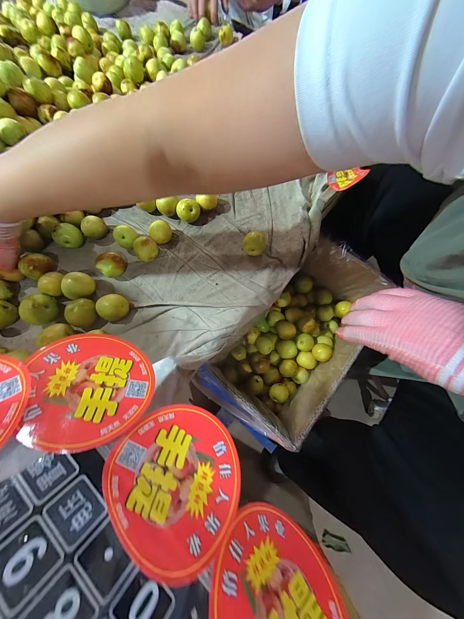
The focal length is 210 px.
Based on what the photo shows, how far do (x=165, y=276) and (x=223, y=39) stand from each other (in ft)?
2.283

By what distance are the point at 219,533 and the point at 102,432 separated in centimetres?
8.3

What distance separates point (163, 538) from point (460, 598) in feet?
0.937

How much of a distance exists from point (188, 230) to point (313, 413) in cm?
37.5

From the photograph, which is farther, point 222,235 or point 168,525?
point 222,235

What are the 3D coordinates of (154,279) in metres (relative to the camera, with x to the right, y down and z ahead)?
(-0.130, -0.050, 0.359)

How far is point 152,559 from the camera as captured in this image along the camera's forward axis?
0.300ft

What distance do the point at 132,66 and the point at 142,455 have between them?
0.714 m

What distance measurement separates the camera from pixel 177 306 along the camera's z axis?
33.9 centimetres

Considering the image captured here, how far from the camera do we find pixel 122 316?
1.045 ft

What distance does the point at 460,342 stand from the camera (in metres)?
0.169

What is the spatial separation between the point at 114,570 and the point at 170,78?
0.297 meters

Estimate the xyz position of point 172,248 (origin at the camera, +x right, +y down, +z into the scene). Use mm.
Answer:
(-106, -108, 379)

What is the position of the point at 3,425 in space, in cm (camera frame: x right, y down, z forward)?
(-11.2, 5.7, 10.4)

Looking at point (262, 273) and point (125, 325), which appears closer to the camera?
point (125, 325)

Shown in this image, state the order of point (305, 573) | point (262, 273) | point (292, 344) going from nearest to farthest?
point (305, 573) → point (262, 273) → point (292, 344)

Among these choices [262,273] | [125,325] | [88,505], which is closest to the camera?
[88,505]

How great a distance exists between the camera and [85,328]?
12.76 inches

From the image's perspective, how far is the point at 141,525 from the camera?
0.099m

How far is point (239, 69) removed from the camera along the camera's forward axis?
0.483ft

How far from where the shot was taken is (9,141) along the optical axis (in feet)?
1.133

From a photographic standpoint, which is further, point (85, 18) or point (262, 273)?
point (85, 18)

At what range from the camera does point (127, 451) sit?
121 mm
